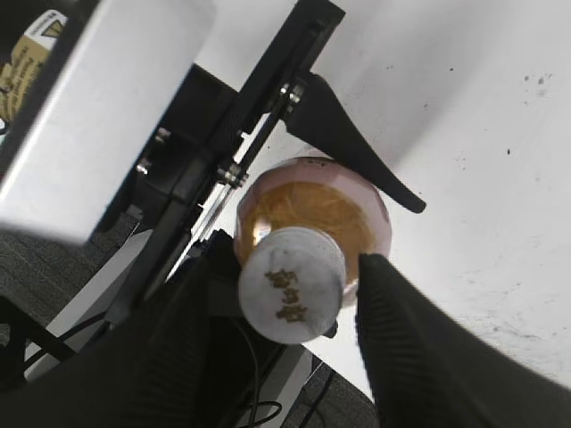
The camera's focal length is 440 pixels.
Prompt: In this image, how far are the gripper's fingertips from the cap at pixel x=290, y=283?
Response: Around 3 millimeters to the cap at pixel x=290, y=283.

